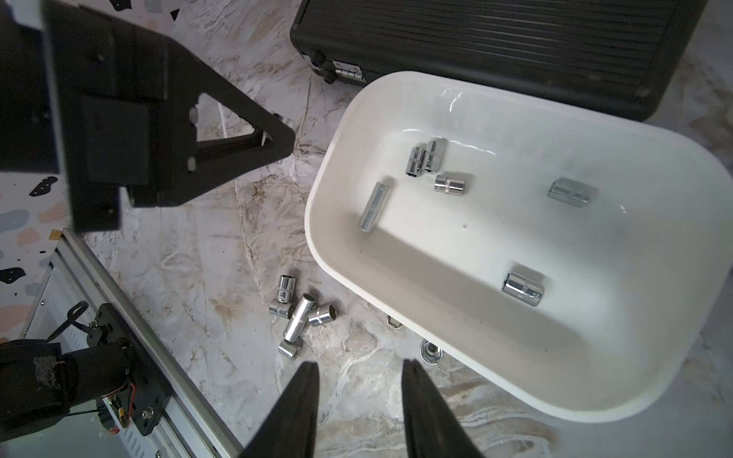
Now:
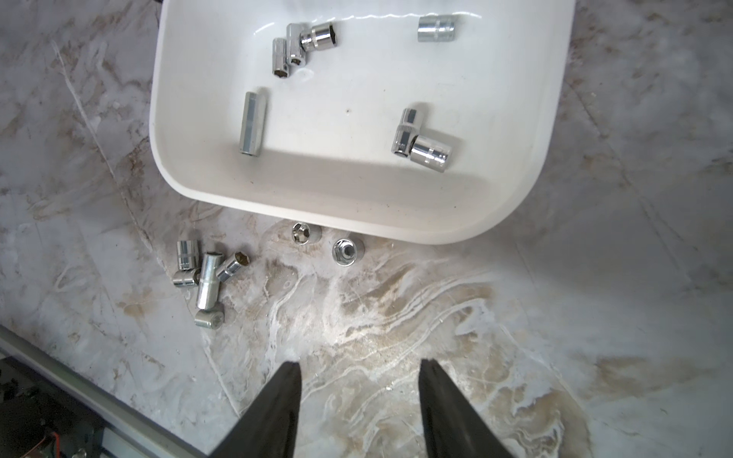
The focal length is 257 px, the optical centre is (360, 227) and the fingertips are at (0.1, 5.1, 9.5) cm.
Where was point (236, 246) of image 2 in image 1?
[328, 297]
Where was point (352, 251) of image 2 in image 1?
[434, 349]
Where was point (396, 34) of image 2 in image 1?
[528, 181]
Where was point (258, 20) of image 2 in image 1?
[404, 123]
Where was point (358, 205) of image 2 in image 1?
[454, 313]
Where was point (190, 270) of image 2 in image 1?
[285, 304]
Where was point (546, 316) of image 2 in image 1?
out of view
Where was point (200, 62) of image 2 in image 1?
[353, 153]
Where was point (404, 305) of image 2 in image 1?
[468, 413]
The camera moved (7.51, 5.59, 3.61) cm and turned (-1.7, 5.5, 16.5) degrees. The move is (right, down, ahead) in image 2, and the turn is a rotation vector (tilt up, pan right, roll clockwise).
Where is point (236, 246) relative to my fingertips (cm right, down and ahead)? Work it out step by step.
In image 1: (328, 297)
Lens distortion: small
Corrected for the turn = (328, 297) rotated by (1.7, -5.5, -16.5) degrees = (324, 300)
Shift in x = 324 - 236 = 88 px
Pixels from centre = 324 - 360 = -36 px
Depth = (focal length × move right - pixels from centre × move ahead) / shift = (257 × 7.51 - (-36) × 3.61) / 88 = (1930.07 - (-129.96)) / 88 = 2060.03 / 88 = 23.4 cm
Right of the camera = (x - centre x) × depth / focal length = (236 - 360) × 23.4 / 257 = -11.3 cm
Down from the camera = (y - centre y) × depth / focal length = (246 - 227) × 23.4 / 257 = 1.7 cm
From the fingertips = (right, down, depth) - fingertips = (-11.3, 1.7, 23.4) - (0.1, 5.1, 9.5) = (-11.4, -3.4, 13.9) cm
Would closing now pinch that exact spot? no
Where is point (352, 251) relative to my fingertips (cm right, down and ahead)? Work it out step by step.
In image 1: (434, 349)
Lens distortion: small
Corrected for the turn = (434, 349) rotated by (1.7, -5.5, -16.5) degrees = (436, 315)
Shift in x = 436 - 352 = 84 px
Pixels from centre = 436 - 360 = 76 px
Depth = (focal length × move right - pixels from centre × move ahead) / shift = (257 × 7.51 - 76 × 3.61) / 84 = (1930.07 - 274.36) / 84 = 1655.71 / 84 = 19.7 cm
Right of the camera ≈ -0.7 cm
Down from the camera ≈ 1.7 cm
From the fingertips = (right, down, depth) - fingertips = (-0.7, 1.7, 19.7) - (0.1, 5.1, 9.5) = (-0.8, -3.4, 10.2) cm
Would closing now pinch that exact spot? no
